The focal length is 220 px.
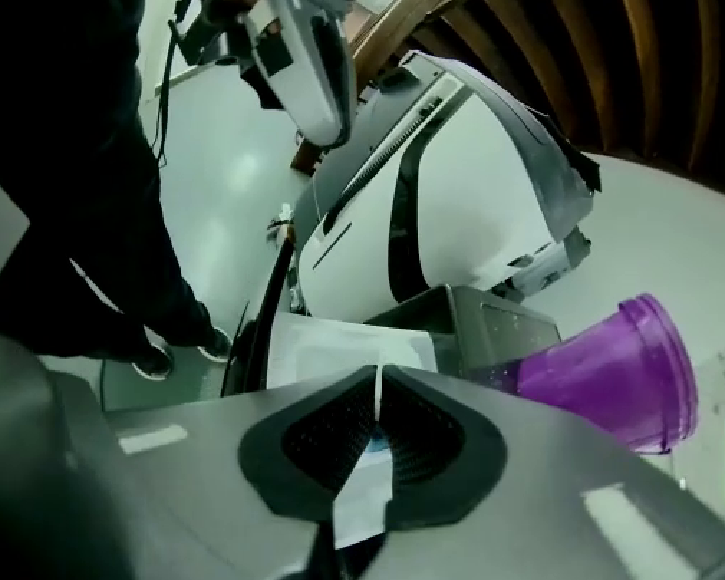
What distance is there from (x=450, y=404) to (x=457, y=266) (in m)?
0.41

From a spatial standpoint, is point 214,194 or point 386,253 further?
point 214,194

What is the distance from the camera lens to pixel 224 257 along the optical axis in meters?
0.89

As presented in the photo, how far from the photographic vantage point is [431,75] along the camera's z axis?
1.129ft

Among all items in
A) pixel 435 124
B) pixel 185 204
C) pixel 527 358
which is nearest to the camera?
pixel 527 358

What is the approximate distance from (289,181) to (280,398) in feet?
5.01

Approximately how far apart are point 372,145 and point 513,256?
1.476 feet

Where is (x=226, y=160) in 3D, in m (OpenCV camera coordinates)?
(-0.850, -0.755, 1.074)

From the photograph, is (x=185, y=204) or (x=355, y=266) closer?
(x=355, y=266)

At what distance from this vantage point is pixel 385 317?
259 millimetres

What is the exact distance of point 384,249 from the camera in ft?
1.59

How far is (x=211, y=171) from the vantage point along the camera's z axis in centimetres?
99.4

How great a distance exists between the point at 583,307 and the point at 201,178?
7.430 ft

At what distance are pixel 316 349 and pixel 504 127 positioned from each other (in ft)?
1.42

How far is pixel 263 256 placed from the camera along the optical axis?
3.317 ft

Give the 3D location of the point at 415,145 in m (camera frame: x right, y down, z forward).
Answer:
(0.111, -0.311, 0.396)

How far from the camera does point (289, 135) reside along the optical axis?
4.910 ft

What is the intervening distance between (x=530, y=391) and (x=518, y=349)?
6.5 cm

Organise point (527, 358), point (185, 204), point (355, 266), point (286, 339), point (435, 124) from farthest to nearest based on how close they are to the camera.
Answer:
point (185, 204) → point (355, 266) → point (435, 124) → point (527, 358) → point (286, 339)

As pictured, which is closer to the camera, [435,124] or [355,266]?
[435,124]

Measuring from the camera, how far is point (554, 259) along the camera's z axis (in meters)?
0.76

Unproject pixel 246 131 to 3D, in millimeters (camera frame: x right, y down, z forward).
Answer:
(-880, -1115, 1245)

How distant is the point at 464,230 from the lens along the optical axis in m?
0.37
